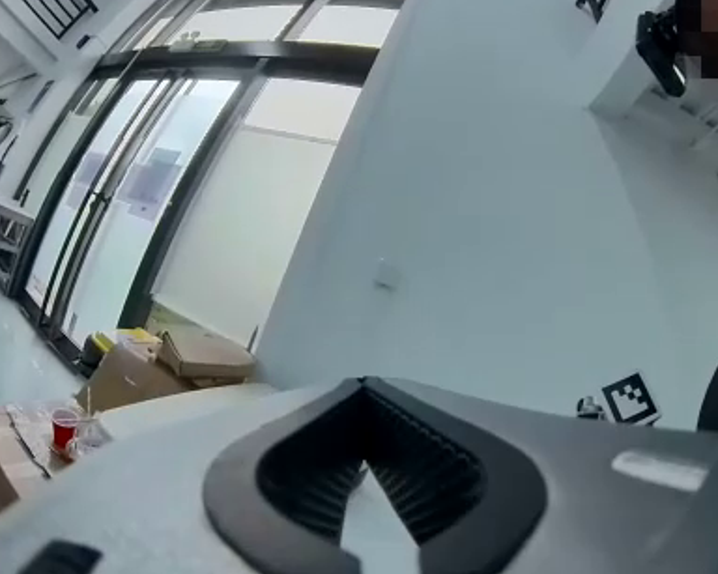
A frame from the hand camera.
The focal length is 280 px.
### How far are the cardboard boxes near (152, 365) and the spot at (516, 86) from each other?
about 199.6 cm

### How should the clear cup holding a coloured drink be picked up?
Gently and upright, to avoid spilling

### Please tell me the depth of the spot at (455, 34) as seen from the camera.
about 121.7 cm

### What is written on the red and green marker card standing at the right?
The card is black and white, with a square pattern

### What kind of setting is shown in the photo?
An indoor room with pale walls

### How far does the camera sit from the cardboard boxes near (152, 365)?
about 78.5 cm

